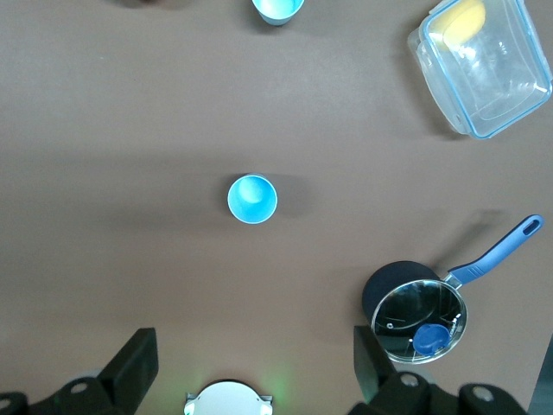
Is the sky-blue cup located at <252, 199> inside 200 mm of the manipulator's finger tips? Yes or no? No
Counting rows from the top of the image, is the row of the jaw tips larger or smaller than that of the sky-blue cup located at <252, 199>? Larger
